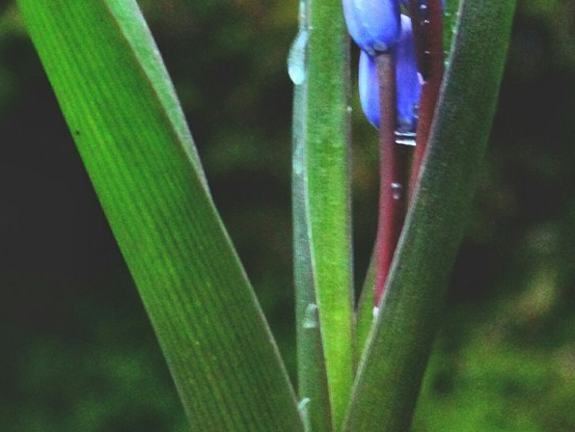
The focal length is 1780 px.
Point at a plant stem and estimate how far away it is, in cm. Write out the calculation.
Position in the image: (384, 176)
Edge pixels: (380, 304), (389, 48)
Size in the image = √((389 − 380)² + (304 − 48)²) = 256 px
Physical size ≈ 3.0 cm
Depth = focal length × physical size ÷ size in the image = 1780 × 3.0 ÷ 256 = 20.9 cm
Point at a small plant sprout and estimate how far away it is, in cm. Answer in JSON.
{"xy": [405, 88], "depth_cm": 21.0}
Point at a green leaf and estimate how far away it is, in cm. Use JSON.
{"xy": [158, 208], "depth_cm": 18.9}
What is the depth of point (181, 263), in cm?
19.1
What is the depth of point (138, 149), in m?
0.188
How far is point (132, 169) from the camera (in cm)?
18.9
